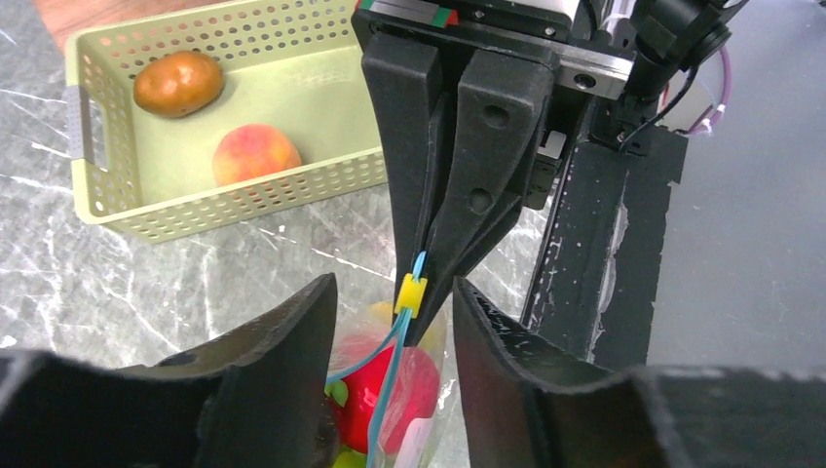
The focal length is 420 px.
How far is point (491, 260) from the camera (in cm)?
42.8
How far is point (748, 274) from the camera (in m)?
0.437
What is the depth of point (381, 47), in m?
0.115
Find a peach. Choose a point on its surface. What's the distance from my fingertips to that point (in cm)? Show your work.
Where the fingertips would meet: pixel (394, 286), depth ≈ 14.9 cm
Peach: pixel (256, 153), depth ≈ 37.8 cm
Ahead = object depth - fingertip depth = 37.8 - 14.9 = 22.9 cm
Right of the fingertips ≈ -13.4 cm
Down from the fingertips ≈ -9.2 cm
Total distance = √(ahead² + right² + down²) = √(22.9² + (-13.4)² + (-9.2)²) = 28.1 cm
